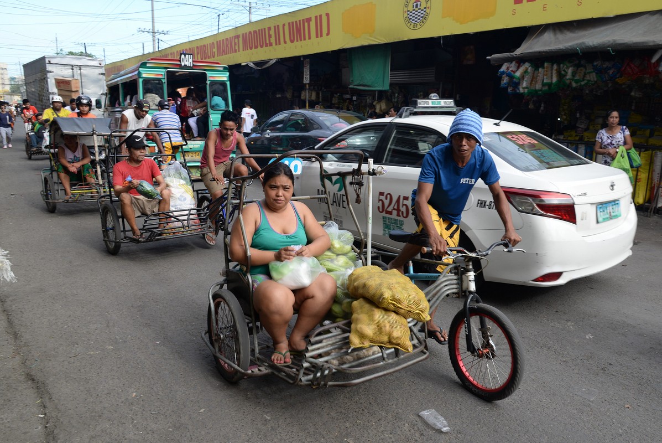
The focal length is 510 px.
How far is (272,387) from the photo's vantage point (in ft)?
11.3

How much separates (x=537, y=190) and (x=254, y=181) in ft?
31.0

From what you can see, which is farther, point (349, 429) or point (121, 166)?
point (121, 166)

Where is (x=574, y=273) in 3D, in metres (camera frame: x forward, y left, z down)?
(4.49, -2.13, 0.46)

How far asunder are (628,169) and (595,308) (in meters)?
4.02

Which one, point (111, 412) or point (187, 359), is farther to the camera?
point (187, 359)

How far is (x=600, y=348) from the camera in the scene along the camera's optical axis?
4039 millimetres

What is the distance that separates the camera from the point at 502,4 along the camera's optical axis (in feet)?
31.7

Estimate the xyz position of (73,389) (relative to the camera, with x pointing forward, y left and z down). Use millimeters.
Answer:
(3410, 1716, 1114)

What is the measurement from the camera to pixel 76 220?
879 cm

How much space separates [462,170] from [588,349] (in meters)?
1.78

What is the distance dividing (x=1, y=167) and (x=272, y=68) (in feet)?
35.1

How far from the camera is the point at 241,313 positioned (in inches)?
128

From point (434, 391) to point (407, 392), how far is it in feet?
0.60

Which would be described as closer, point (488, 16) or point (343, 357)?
point (343, 357)

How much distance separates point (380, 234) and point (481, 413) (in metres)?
2.78

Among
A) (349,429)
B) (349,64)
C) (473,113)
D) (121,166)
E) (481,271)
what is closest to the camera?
(349,429)

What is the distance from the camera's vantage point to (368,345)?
112 inches

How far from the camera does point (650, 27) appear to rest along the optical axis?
754 centimetres

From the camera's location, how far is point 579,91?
31.3ft

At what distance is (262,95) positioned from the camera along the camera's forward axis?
23.0 meters

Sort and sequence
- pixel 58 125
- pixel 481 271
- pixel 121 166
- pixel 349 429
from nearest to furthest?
pixel 349 429 → pixel 481 271 → pixel 121 166 → pixel 58 125

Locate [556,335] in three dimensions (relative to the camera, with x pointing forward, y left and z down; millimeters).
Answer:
(4246, -1871, 947)
